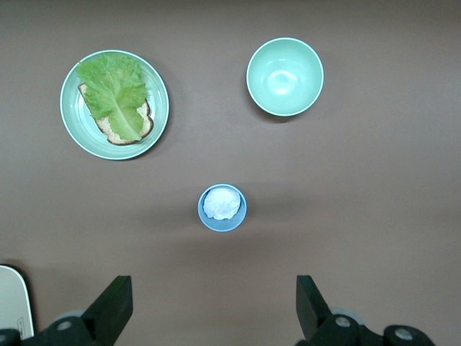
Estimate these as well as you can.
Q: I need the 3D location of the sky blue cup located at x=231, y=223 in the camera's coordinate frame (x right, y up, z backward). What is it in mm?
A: (-2, -85, -499)
